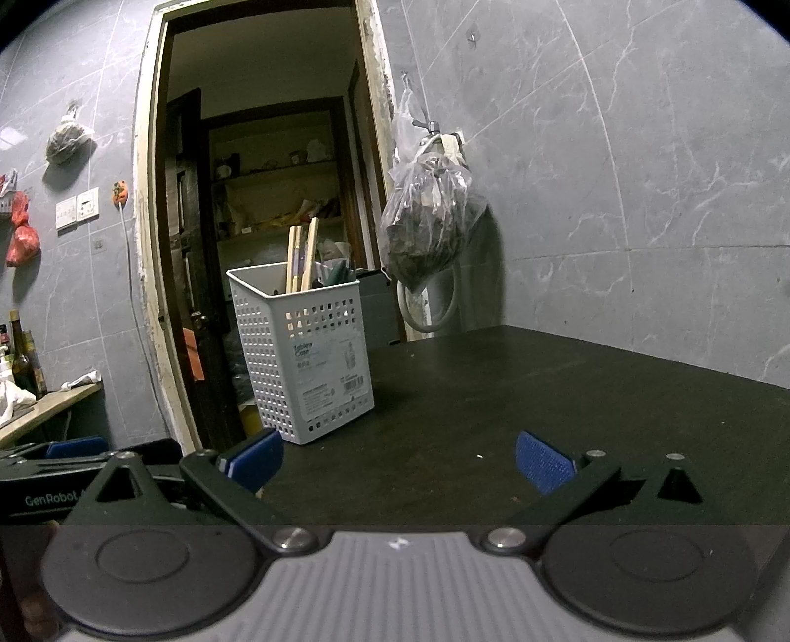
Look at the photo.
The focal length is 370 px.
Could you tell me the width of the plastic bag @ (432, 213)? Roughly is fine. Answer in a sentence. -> Edge to edge, the plastic bag @ (432, 213) spans 18 centimetres.
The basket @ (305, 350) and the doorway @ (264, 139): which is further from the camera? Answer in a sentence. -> From the camera's viewpoint, the farther of the basket @ (305, 350) and the doorway @ (264, 139) is the doorway.
